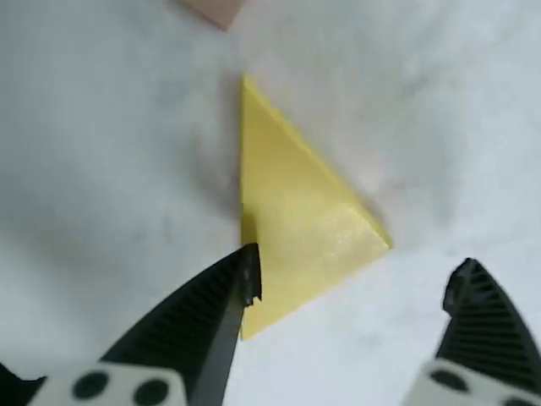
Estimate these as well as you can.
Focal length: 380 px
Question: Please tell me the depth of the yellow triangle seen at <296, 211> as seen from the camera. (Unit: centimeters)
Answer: About 12.2 centimeters.

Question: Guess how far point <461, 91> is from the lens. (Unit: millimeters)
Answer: Estimated at 107 millimeters.

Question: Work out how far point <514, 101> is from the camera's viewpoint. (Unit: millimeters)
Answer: Close to 108 millimeters.

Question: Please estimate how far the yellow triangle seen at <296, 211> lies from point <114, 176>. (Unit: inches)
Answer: The distance is about 2.4 inches.

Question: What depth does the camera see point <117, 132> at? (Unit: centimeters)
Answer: It's roughly 11.8 centimeters from the lens.

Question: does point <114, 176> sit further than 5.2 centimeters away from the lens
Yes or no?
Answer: Yes.

